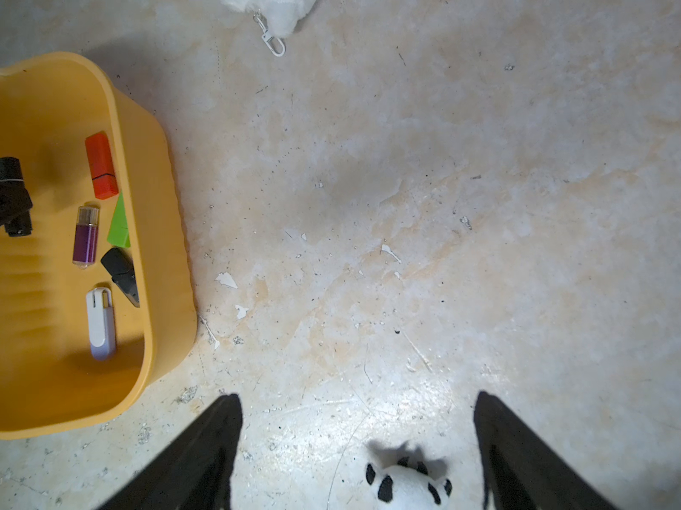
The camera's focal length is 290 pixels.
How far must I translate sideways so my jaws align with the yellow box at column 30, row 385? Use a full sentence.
The side offset from the fingertips to the yellow box at column 30, row 385 works out to 255 millimeters to the left.
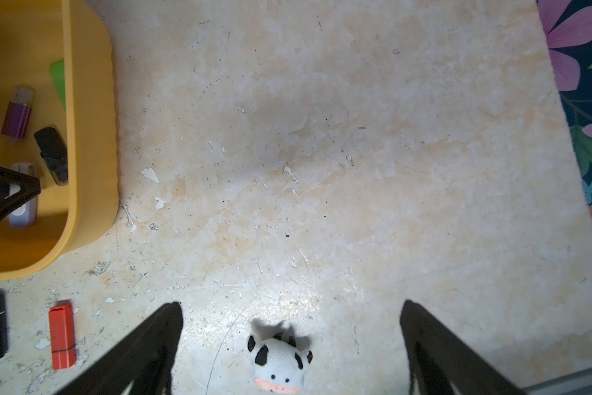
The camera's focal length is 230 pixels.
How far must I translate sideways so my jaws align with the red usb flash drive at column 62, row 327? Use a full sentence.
The side offset from the fingertips to the red usb flash drive at column 62, row 327 works out to 216 millimeters to the left.
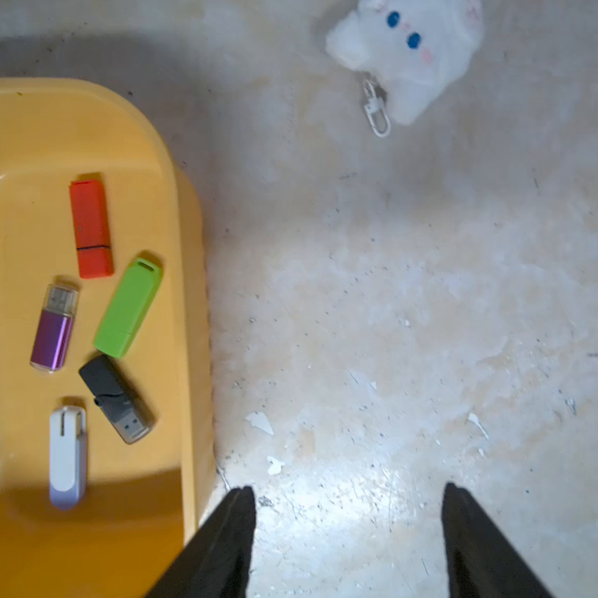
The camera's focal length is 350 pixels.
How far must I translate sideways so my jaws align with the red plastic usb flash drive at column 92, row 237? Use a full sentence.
The side offset from the fingertips to the red plastic usb flash drive at column 92, row 237 works out to 150 millimeters to the left.
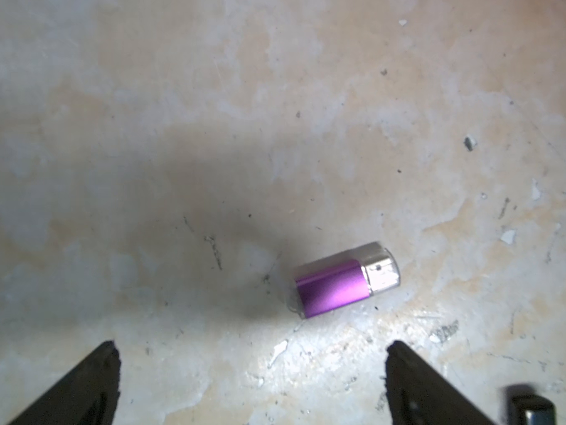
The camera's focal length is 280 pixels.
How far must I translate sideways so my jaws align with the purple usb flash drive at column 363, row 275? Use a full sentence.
The side offset from the fingertips to the purple usb flash drive at column 363, row 275 works out to 46 millimeters to the right.
